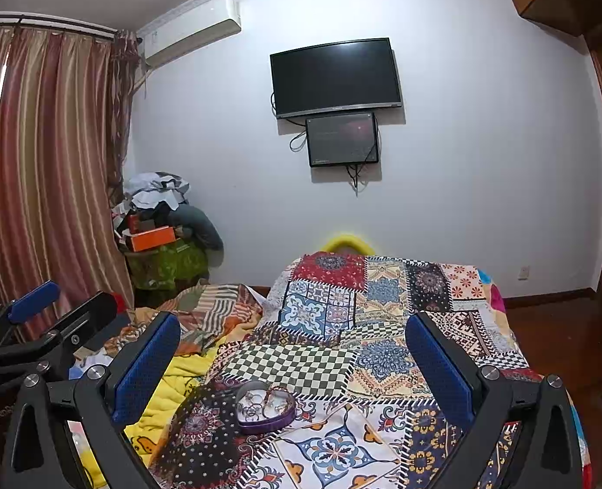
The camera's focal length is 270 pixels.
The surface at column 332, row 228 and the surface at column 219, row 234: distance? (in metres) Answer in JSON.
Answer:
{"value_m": 0.81}
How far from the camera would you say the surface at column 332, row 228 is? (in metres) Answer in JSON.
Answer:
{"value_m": 1.65}
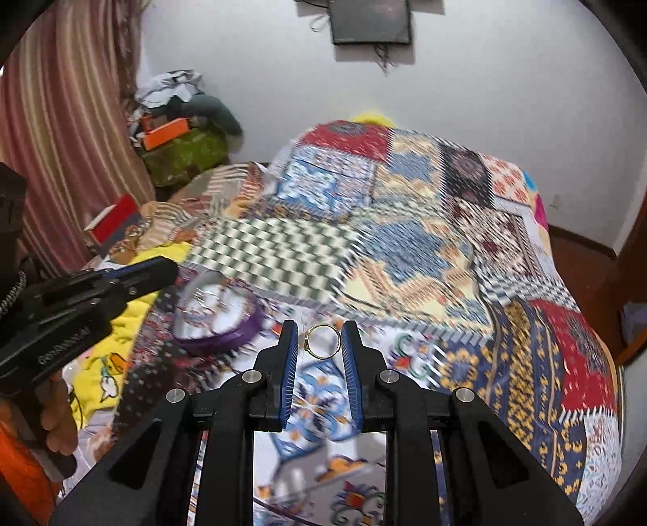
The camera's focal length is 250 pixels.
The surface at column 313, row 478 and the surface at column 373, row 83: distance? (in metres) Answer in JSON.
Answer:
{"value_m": 1.47}
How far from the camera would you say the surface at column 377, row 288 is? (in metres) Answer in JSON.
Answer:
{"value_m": 0.26}
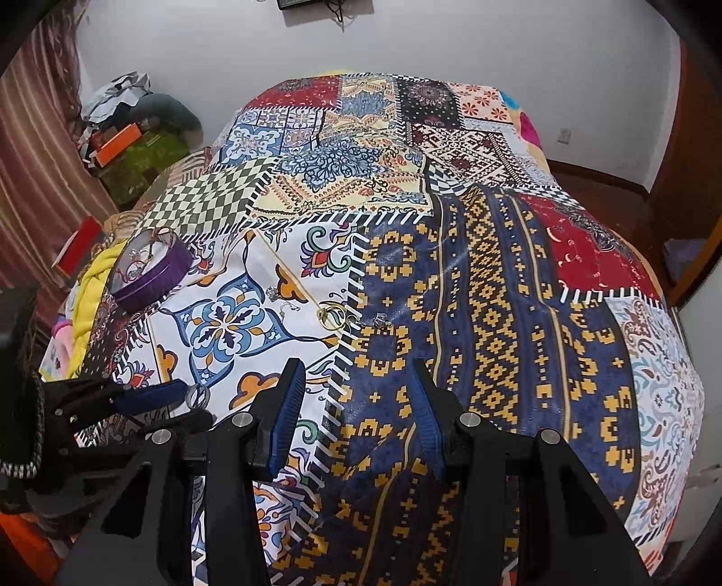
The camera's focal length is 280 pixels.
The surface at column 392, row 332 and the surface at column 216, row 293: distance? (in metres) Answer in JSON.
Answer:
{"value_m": 0.16}
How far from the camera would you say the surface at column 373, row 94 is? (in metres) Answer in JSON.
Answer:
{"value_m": 0.54}
